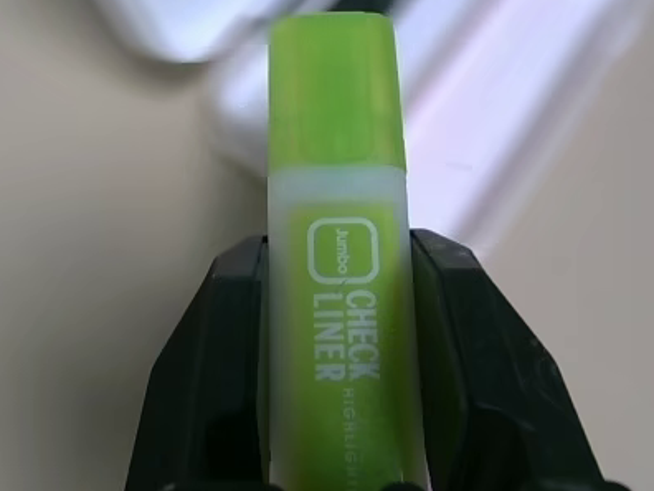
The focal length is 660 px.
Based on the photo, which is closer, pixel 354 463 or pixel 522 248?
pixel 354 463

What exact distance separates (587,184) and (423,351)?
123 millimetres

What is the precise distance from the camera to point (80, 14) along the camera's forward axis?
190 mm

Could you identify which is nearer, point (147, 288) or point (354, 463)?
point (354, 463)

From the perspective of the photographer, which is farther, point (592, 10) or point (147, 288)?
point (592, 10)

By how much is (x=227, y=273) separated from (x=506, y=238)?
0.111 metres

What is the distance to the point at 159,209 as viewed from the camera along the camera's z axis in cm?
17.6

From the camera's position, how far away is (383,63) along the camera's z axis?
12.1cm

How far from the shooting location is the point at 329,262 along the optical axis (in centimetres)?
10.8

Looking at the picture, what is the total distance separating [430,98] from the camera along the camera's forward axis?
201 mm

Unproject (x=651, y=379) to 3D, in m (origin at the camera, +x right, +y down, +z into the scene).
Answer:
(0.091, 0.037, 0.186)

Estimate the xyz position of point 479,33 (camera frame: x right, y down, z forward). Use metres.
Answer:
(0.050, -0.069, 0.211)

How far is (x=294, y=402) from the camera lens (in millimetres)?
103

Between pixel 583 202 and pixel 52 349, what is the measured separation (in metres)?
0.157

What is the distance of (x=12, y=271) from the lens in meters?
0.164

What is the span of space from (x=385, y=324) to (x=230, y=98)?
106 mm

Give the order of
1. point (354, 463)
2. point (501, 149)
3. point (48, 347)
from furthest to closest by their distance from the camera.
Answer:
point (501, 149), point (48, 347), point (354, 463)

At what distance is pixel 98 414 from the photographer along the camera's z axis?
157 mm

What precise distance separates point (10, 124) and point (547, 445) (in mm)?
162

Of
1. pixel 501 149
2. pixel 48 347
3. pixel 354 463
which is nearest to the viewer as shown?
pixel 354 463

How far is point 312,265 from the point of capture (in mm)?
108

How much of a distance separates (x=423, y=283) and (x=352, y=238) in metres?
0.014

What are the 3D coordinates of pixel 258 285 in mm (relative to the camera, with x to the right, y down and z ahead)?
(-11, 6, 102)
